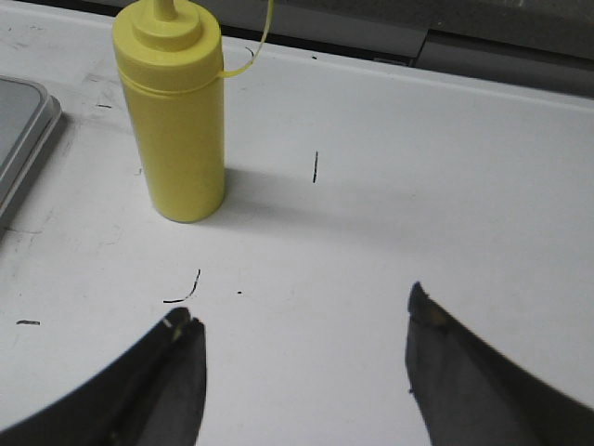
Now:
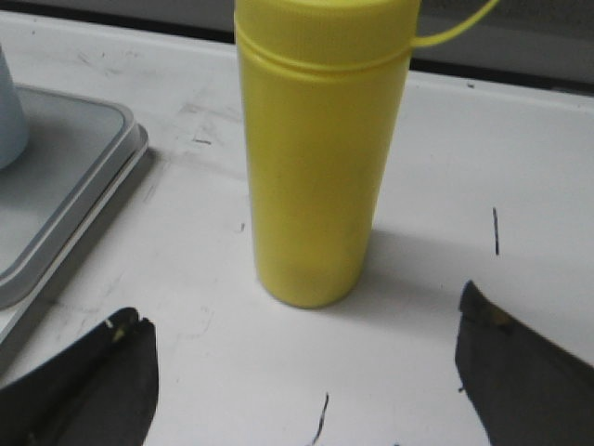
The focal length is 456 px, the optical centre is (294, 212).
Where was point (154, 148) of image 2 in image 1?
[66, 113]
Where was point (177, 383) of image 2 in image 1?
[103, 273]
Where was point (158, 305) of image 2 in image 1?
[83, 226]
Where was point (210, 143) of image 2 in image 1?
[110, 107]
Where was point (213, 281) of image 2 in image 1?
[122, 209]
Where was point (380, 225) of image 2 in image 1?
[234, 165]
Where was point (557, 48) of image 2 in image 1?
[369, 29]
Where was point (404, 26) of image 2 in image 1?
[209, 67]
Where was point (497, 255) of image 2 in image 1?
[314, 183]
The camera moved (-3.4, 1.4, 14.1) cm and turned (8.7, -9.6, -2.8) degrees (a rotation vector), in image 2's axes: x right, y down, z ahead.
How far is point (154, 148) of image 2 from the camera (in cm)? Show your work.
Same point in image 1: (66, 113)
Lens distortion: small
Corrected for the turn = (66, 113) rotated by (-8.7, 9.6, 2.8) degrees = (162, 180)
Parallax in y = 180 - 148 = 32 px
Pixels from centre = 180 - 212 = -32 px
Depth = (focal length * move down - pixels from centre * move ahead) / parallax = (456 * 1.4 - (-32) * 14.1) / 32 = (638.4 - (-451.2)) / 32 = 1089.6 / 32 = 34.0 cm
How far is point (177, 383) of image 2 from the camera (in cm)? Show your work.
Same point in image 1: (103, 273)
Lens distortion: small
Corrected for the turn = (103, 273) rotated by (-8.7, 9.6, 2.8) degrees = (179, 333)
Parallax in y = 333 - 383 = -50 px
Pixels from centre = 333 - 212 = 121 px
Depth = (focal length * move down - pixels from centre * move ahead) / parallax = (456 * 1.4 - 121 * 14.1) / (-50) = (638.4 - 1706.1) / (-50) = -1067.7 / (-50) = 21.4 cm
